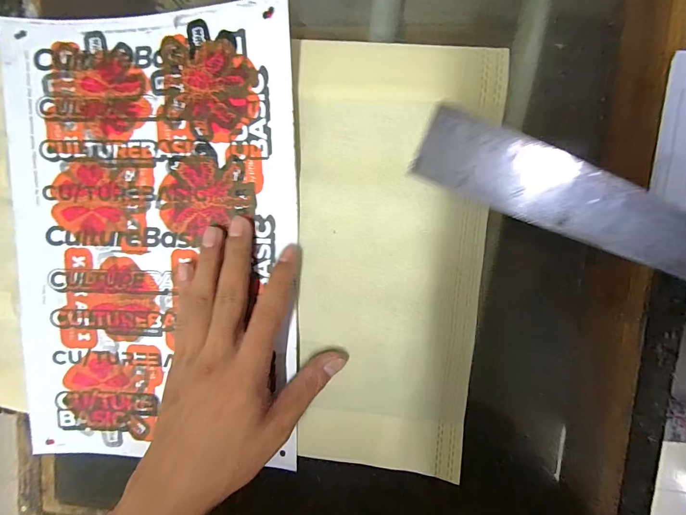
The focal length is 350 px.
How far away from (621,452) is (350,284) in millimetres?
223

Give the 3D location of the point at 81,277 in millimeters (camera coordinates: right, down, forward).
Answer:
(-201, 15, 269)

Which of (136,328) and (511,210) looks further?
(136,328)

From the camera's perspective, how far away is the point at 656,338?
0.235 metres

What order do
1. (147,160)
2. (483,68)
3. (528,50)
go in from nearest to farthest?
(483,68)
(147,160)
(528,50)

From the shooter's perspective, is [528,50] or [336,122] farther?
[528,50]

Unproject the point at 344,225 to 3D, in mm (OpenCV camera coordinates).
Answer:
(1, -22, 249)

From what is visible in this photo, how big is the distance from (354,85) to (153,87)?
0.144 metres

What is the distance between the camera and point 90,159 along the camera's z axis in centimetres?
26.1

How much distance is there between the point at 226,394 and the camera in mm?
216

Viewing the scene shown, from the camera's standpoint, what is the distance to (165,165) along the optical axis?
0.842ft

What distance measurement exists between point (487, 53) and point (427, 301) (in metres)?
0.166

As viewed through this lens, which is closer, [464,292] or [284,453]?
[464,292]

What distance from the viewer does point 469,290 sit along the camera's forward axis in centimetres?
24.1

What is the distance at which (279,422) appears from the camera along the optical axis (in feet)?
0.761

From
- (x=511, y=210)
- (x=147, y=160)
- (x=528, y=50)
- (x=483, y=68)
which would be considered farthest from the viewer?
(x=528, y=50)

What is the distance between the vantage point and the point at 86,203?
26.4 centimetres

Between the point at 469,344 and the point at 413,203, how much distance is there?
0.105m

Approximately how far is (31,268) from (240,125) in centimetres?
19.5

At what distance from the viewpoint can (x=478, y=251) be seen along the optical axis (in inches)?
9.42

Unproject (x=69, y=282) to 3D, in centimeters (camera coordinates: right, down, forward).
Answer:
(-21.1, 1.9, 27.0)

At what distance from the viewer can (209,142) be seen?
0.821ft

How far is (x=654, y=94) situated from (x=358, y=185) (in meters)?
0.199
